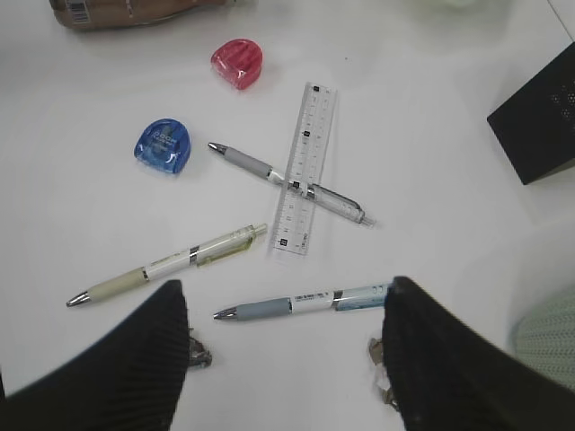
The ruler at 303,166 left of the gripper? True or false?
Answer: False
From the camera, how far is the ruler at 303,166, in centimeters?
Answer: Roughly 36.1 cm
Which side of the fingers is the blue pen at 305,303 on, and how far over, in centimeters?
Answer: Right: 1.7 cm
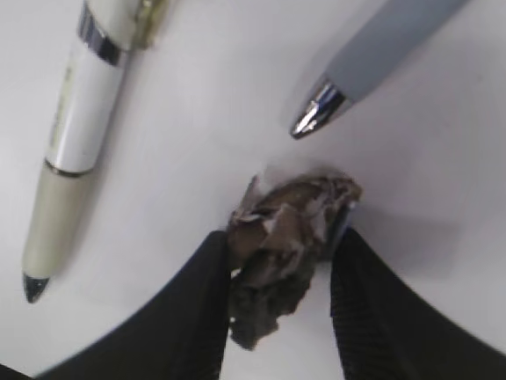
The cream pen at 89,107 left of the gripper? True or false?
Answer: True
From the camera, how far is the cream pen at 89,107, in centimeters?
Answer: Roughly 9.8 cm
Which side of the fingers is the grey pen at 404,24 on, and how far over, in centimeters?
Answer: Right: 2.4 cm
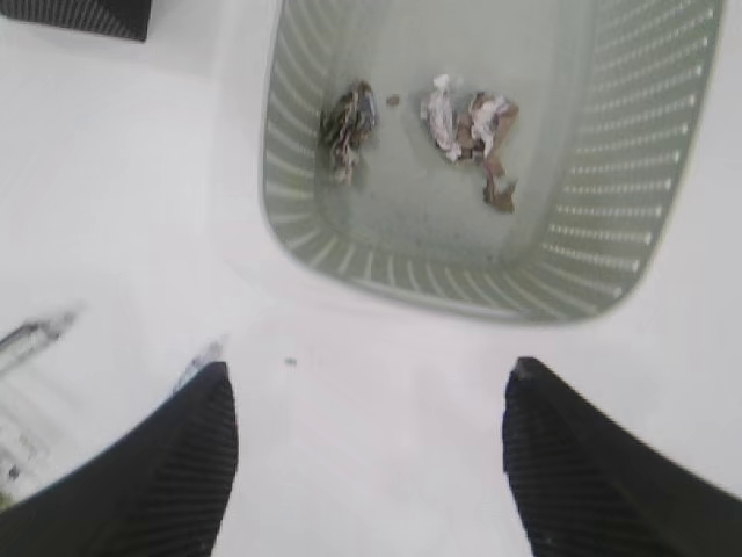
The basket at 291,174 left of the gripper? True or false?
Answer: True
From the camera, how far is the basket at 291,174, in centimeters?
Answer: Roughly 24.6 cm
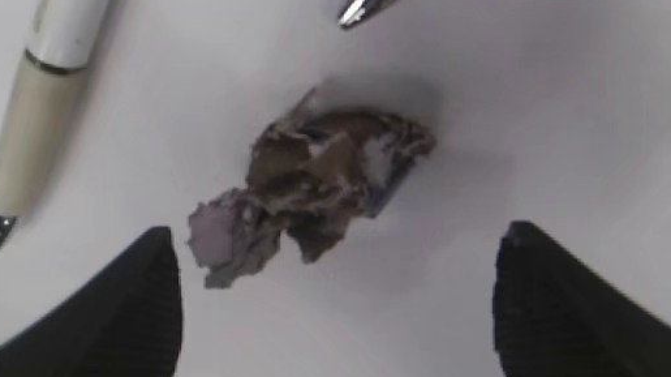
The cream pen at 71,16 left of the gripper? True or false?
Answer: True
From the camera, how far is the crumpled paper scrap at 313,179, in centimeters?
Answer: Roughly 12.1 cm
